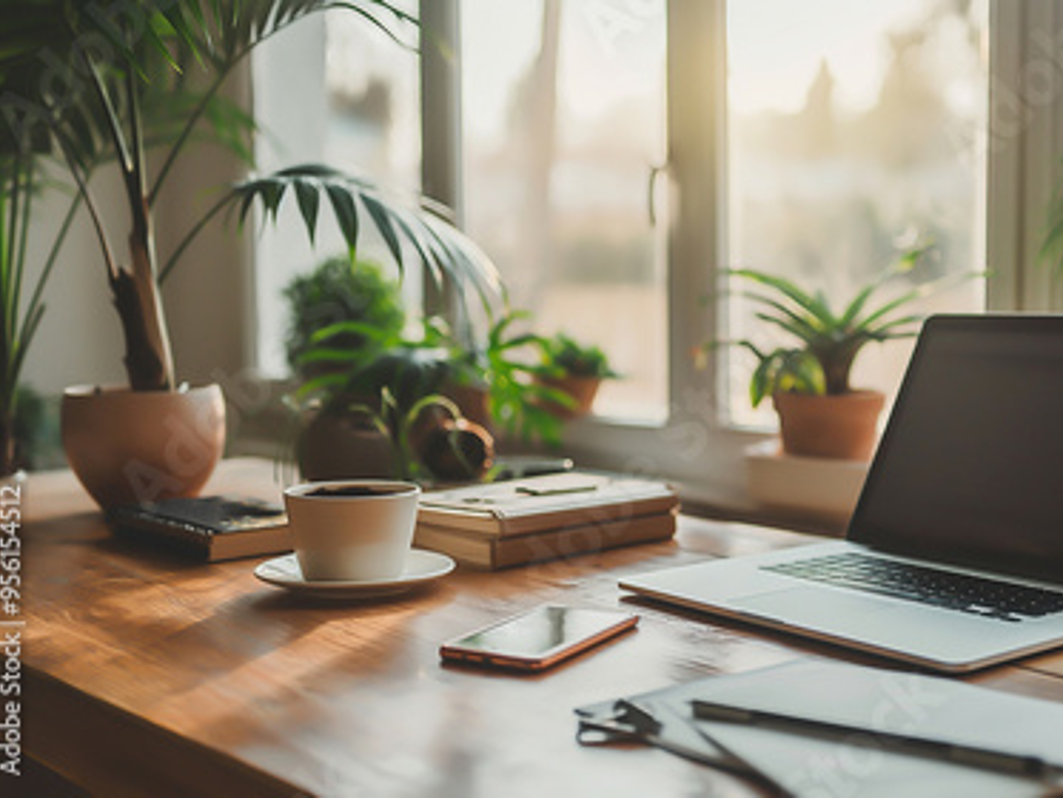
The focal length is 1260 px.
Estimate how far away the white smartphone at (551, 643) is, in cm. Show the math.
Edge pixels: (439, 654), (639, 615)
Real size across the line of sight ≈ 14.1 cm
Size in the image = √((639 − 439)² + (654 − 615)²) = 204 px
Distance = focal length × real size ÷ size in the image = 1260 × 14.1 ÷ 204 = 87.1 cm
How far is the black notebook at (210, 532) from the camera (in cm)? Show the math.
Edge pixels: (113, 528), (286, 516)
Real size across the line of sight ≈ 17.3 cm
Size in the image = √((286 − 113)² + (528 − 516)²) = 173 px
Distance = focal length × real size ÷ size in the image = 1260 × 17.3 ÷ 173 = 126.0 cm
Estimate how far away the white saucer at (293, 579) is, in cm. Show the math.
Edge pixels: (254, 577), (454, 569)
Real size across the line of sight ≈ 16.8 cm
Size in the image = √((454 − 254)² + (577 − 569)²) = 200 px
Distance = focal length × real size ÷ size in the image = 1260 × 16.8 ÷ 200 = 105.8 cm
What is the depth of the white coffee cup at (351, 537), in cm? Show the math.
Edge pixels: (285, 511), (418, 511)
Real size across the line of sight ≈ 11.0 cm
Size in the image = 418 − 285 = 133 px
Distance = focal length × real size ÷ size in the image = 1260 × 11.0 ÷ 133 = 104.2 cm
